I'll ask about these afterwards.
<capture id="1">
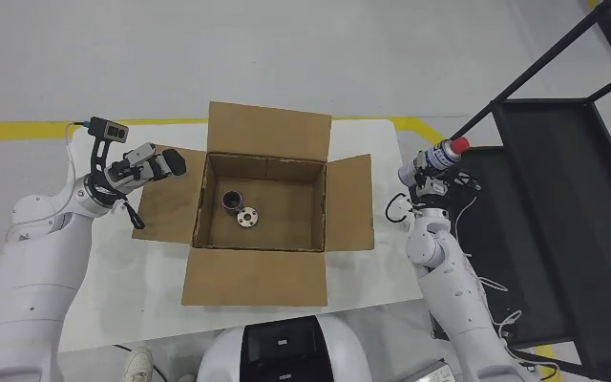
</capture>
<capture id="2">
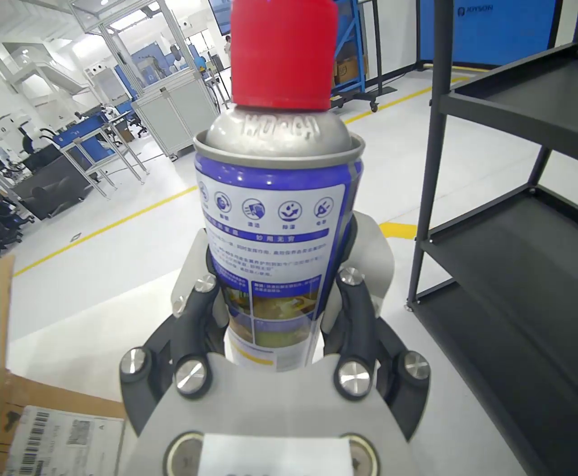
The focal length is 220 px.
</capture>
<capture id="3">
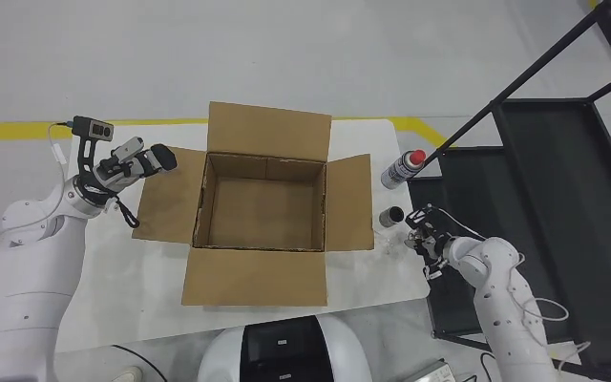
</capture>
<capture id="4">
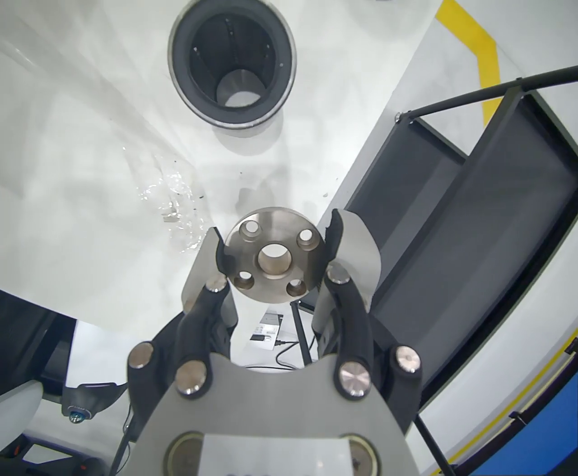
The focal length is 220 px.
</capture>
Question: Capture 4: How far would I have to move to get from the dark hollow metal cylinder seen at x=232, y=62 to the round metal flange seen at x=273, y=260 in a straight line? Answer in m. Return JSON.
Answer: {"value_m": 0.123}

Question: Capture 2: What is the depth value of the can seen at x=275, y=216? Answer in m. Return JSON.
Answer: {"value_m": 0.065}

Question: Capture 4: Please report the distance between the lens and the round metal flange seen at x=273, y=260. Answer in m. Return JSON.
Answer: {"value_m": 0.119}

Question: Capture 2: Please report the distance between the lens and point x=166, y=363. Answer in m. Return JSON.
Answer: {"value_m": 0.072}

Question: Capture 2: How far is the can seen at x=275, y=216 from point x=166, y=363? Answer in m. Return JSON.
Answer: {"value_m": 0.063}

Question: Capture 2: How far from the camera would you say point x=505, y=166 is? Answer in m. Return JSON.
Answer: {"value_m": 1.106}

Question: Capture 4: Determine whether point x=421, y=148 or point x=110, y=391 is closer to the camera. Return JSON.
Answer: {"value": "point x=110, y=391"}

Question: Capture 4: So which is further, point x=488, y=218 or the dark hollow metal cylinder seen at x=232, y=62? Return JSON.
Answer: {"value": "point x=488, y=218"}

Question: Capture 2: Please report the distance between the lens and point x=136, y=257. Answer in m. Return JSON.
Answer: {"value_m": 1.654}

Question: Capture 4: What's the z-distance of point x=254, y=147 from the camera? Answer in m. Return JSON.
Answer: {"value_m": 0.159}

